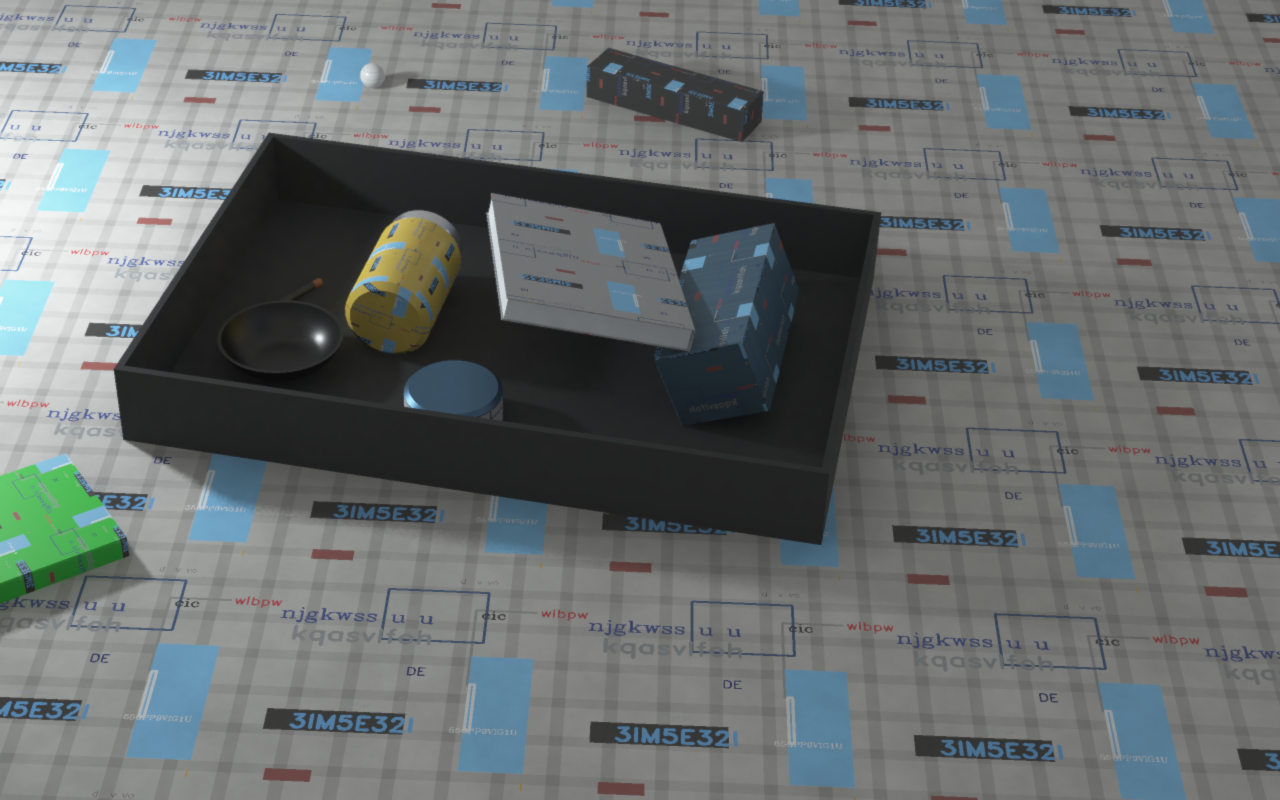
From the camera, how far is the book at pixel 586,273?
Answer:
It's 1.91 m away.
How far away from the viewer does the box at pixel 675,94 sit?
Answer:
The box at pixel 675,94 sits about 2.31 m away.
Let me know whether the ball at pixel 372,75 is farther from the camera than 4.3 m. Write 1 for yes and 0 for no.
Answer:
0
